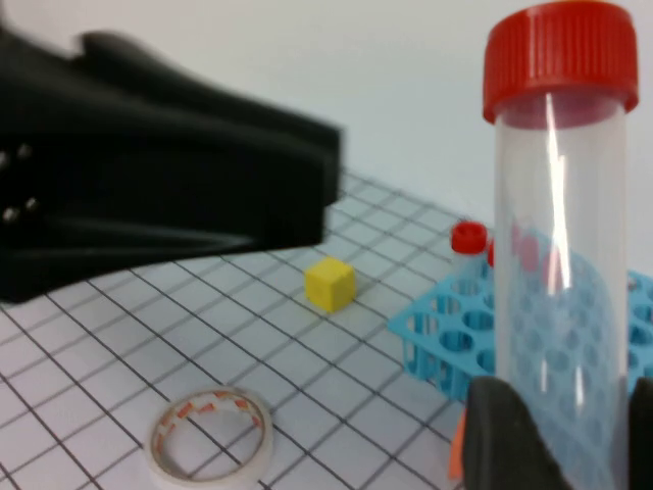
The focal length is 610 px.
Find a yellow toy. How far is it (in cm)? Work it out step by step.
Position in the image: (330, 278)
Endpoints: (330, 257), (330, 311)
Size in pixels = 311 - 257 = 54 px
Actual size ≈ 5.2 cm
Depth = focal length · actual size / size in pixels = 610 · 5.2 / 54 = 58.7 cm
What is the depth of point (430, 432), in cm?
47.0
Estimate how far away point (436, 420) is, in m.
0.479
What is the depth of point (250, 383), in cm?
50.9
